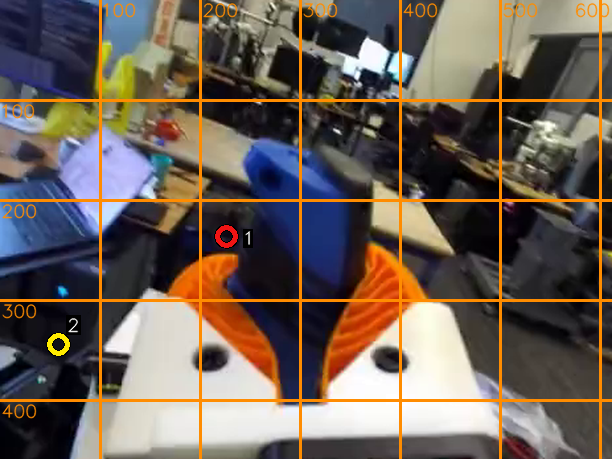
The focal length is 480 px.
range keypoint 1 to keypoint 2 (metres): 1.52
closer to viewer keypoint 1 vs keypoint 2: keypoint 2
